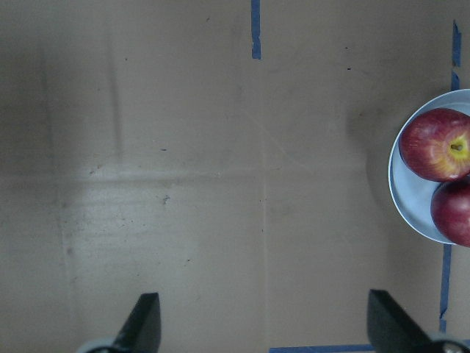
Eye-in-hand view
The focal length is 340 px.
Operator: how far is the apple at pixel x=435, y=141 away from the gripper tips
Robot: 27.9 centimetres
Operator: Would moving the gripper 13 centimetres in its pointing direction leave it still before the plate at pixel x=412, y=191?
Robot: Yes
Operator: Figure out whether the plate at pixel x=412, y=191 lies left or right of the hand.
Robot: Right
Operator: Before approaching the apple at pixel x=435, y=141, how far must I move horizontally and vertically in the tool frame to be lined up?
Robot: Right by 18.7 centimetres, then up by 7.5 centimetres
